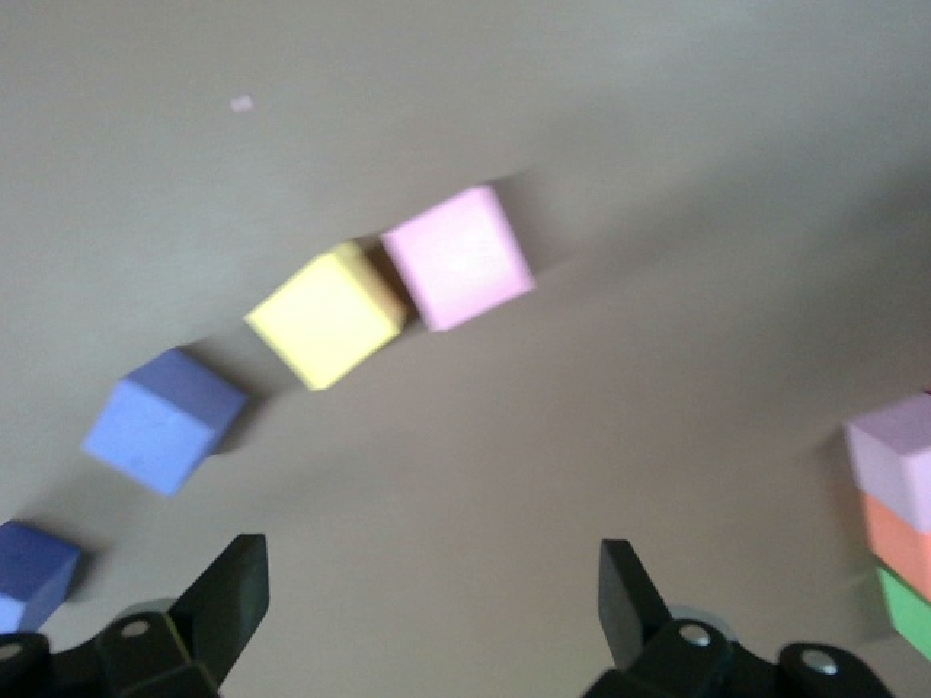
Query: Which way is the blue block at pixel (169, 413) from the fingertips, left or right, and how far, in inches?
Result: 6.9 to the left
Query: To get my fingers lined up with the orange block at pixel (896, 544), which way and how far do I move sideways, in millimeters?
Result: 326 to the right
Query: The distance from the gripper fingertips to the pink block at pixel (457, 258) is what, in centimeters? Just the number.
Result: 19.2
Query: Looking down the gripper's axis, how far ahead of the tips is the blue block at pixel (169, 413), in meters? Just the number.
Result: 0.182
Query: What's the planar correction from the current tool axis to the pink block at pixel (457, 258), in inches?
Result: 0.1 to the right, then 4.0 up
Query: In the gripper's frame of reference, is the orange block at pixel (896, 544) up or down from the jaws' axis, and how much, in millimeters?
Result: 100 down
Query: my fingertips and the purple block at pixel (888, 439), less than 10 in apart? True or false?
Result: False
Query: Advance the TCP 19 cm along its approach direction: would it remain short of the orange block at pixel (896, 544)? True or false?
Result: True
